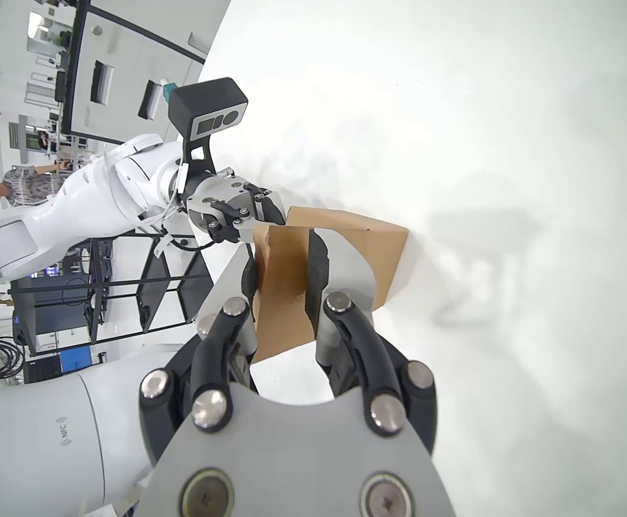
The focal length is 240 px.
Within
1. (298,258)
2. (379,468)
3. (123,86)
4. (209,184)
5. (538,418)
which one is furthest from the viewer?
(123,86)

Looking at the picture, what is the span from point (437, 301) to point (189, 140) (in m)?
0.274

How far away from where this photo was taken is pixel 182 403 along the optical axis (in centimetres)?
6.5

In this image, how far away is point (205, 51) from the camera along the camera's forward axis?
65.8 cm

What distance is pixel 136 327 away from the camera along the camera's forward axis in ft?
8.224

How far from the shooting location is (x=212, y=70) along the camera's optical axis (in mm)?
452

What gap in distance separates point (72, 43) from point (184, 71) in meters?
0.271

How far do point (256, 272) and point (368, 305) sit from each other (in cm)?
5.7

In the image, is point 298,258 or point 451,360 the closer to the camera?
point 298,258

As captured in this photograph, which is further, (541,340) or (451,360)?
(451,360)

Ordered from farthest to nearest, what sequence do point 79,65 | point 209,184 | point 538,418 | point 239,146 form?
point 79,65
point 239,146
point 209,184
point 538,418

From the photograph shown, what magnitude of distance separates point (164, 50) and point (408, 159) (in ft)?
2.547

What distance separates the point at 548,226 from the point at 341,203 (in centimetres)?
18.1

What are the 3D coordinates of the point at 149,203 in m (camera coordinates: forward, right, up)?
(0.320, -0.209, 0.064)

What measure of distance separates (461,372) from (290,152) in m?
0.314

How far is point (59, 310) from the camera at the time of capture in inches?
103.46

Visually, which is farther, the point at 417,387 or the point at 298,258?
the point at 298,258

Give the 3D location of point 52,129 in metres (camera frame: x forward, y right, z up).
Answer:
(4.603, -5.250, 2.547)

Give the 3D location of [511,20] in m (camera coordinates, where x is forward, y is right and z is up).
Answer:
(0.159, 0.166, 0.181)

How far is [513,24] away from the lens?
158mm

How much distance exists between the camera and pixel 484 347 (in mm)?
181

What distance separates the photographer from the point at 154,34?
57.1 centimetres

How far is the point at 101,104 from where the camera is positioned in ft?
2.150
